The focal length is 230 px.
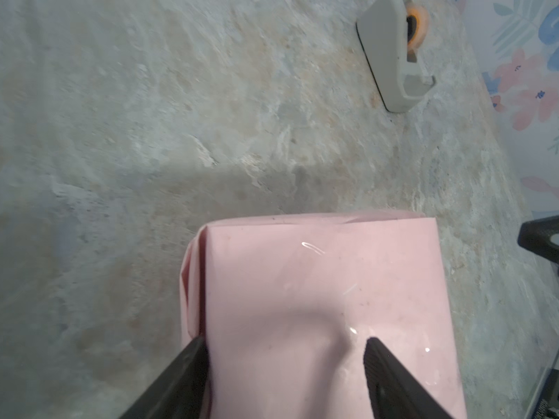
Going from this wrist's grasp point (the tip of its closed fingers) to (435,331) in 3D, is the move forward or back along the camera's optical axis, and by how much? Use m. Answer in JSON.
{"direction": "forward", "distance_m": 0.026}

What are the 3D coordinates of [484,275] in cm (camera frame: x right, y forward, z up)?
(29.1, 32.0, -8.7)

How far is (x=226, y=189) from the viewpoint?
0.175 m

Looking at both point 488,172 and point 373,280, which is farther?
point 488,172

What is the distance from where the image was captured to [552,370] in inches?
13.95

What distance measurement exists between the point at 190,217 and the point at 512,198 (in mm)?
554

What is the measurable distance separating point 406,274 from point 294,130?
148 millimetres

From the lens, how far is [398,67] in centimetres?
26.6

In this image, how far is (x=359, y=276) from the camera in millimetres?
111

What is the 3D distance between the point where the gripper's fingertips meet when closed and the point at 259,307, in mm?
20

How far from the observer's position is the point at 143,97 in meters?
0.163

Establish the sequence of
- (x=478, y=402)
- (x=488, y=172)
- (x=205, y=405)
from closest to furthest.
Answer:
(x=205, y=405) < (x=478, y=402) < (x=488, y=172)

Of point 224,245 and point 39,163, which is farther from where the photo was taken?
point 39,163

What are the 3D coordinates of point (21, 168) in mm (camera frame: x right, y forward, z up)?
(-134, 128, 20)

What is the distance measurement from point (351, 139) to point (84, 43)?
22.1 centimetres

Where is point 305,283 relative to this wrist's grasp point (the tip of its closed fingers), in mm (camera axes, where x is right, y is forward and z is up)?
(9, 9, 22)

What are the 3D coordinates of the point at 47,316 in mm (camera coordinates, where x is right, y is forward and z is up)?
(-115, 120, -50)

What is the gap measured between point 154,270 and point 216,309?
0.248ft

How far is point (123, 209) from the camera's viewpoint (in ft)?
0.471

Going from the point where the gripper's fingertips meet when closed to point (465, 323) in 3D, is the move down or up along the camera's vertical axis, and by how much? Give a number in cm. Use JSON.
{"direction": "down", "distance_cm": 7.8}

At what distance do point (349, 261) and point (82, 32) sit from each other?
0.678 ft

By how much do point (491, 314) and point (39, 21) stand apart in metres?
0.518

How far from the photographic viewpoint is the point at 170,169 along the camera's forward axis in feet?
0.526

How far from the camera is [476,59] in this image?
0.475 meters

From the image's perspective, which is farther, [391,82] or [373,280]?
[391,82]

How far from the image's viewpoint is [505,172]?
427mm

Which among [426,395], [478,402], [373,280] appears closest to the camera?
[426,395]
